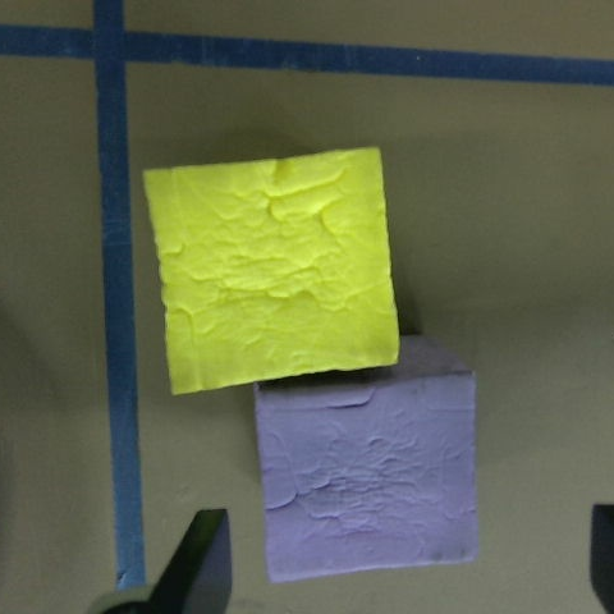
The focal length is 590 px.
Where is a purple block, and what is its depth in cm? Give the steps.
Pixel: (369, 450)
Opposite edges: (261, 465), (473, 449)
Apparent size = sqrt((473 - 261)**2 + (465 - 449)**2) = 213 px
Real size ~ 6.0 cm
Distance from the camera = focal length * real size / apparent size = 590 * 6.0 / 213 = 16.6 cm
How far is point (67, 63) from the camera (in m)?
0.195
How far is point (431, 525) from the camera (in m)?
0.171
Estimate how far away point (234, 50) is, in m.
0.203
